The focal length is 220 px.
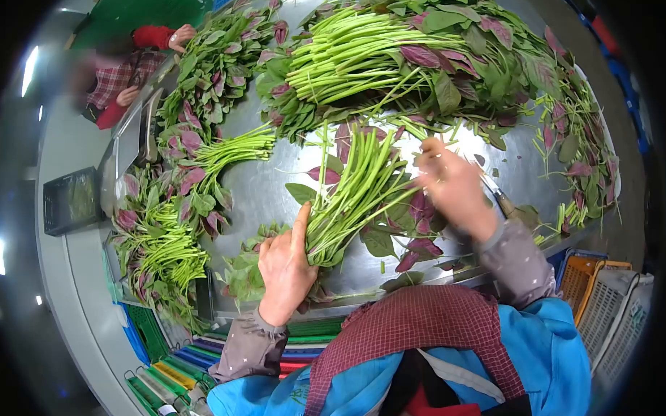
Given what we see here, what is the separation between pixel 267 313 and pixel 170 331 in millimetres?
1742

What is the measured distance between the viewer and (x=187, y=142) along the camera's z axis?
49.9cm

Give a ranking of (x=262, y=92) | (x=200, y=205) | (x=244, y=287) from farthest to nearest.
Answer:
(x=200, y=205)
(x=262, y=92)
(x=244, y=287)

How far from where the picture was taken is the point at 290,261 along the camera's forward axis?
0.930ft

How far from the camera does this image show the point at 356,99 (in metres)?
0.416

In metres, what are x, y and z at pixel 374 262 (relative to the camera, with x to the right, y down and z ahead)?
(0.086, 0.109, 0.437)

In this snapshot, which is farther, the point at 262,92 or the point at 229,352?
the point at 262,92

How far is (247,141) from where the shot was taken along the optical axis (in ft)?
1.603

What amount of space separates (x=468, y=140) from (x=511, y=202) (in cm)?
15.2

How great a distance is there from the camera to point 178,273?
573 mm

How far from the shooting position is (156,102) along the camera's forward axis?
579 millimetres

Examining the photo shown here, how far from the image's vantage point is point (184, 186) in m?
0.498

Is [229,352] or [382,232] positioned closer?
[229,352]

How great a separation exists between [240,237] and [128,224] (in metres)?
0.429

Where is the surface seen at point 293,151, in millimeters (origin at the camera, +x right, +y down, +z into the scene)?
(-87, -126, 479)

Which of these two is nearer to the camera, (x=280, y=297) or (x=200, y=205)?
(x=280, y=297)

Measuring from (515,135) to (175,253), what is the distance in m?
0.932

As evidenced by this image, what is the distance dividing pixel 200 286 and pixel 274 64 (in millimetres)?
751

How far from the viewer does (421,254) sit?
1.310ft

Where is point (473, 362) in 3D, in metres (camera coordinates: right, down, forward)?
(0.135, 0.144, 0.139)

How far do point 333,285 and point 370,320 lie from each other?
0.672 ft

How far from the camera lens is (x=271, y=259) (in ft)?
0.957

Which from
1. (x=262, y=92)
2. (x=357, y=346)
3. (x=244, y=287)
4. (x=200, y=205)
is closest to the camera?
(x=357, y=346)
